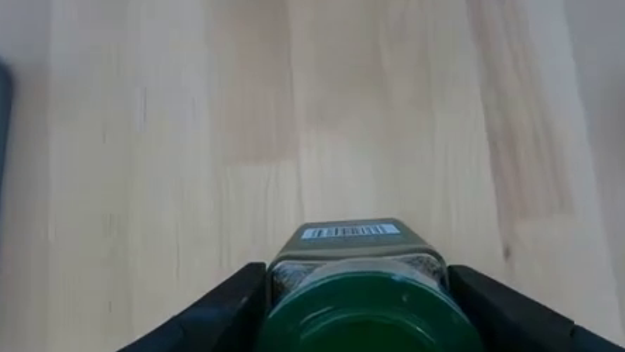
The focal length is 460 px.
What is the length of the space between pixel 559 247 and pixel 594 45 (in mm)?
103

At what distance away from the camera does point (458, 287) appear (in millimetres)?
98

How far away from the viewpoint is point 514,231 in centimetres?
21.6

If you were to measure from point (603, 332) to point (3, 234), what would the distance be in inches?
12.09

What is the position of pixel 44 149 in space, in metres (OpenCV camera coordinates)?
(-0.150, -0.014, 0.253)

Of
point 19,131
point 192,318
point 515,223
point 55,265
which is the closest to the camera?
point 192,318

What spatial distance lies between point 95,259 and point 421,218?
17.0 centimetres

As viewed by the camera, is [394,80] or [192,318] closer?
[192,318]

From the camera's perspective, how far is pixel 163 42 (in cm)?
25.9

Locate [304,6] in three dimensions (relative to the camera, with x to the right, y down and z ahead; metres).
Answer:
(-0.004, -0.092, 0.254)

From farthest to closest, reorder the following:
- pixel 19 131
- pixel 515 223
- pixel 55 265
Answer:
1. pixel 19 131
2. pixel 55 265
3. pixel 515 223

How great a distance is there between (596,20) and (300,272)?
22.4cm

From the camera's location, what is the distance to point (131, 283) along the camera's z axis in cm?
23.0

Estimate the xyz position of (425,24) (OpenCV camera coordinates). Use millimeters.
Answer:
(59, -78, 244)

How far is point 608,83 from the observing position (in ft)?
0.744

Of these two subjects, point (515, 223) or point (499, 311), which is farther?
point (515, 223)

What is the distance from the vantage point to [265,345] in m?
0.077

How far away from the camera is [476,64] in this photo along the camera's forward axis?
0.236 meters

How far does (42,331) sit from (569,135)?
284 mm

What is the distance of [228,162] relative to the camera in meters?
0.239

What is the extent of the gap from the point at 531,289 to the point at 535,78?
0.104 metres

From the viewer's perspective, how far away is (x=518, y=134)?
0.226 m

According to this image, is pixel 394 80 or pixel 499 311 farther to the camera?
pixel 394 80
